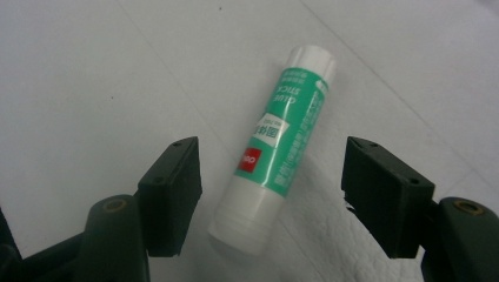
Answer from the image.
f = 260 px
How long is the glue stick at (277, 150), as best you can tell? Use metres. Around 0.096 m
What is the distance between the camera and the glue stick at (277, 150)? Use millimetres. Around 107 mm
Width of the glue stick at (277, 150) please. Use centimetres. Around 2.3 cm
